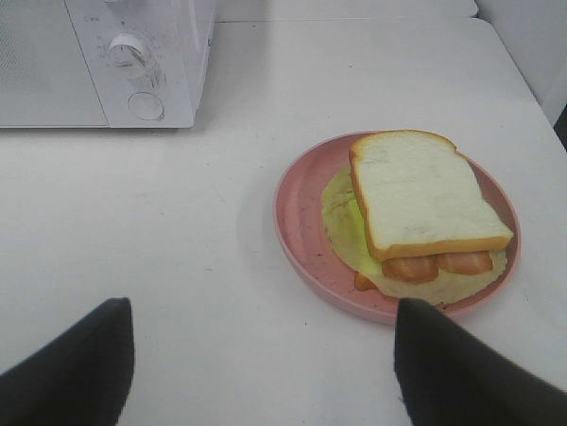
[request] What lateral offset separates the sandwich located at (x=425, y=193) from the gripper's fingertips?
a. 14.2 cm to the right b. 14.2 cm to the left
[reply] a
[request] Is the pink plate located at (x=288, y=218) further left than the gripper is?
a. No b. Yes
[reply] a
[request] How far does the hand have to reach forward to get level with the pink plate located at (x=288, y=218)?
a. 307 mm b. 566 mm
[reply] a
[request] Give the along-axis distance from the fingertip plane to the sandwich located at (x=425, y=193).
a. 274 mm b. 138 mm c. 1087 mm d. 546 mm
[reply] a
